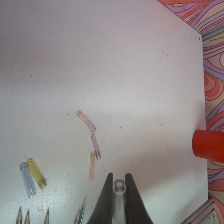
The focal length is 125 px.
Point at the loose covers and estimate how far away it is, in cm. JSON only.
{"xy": [37, 175], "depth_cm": 20.6}
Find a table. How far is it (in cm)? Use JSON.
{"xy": [74, 58], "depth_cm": 25.3}
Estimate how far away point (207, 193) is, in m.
0.543
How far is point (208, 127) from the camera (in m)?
0.605
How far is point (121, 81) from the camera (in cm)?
31.5
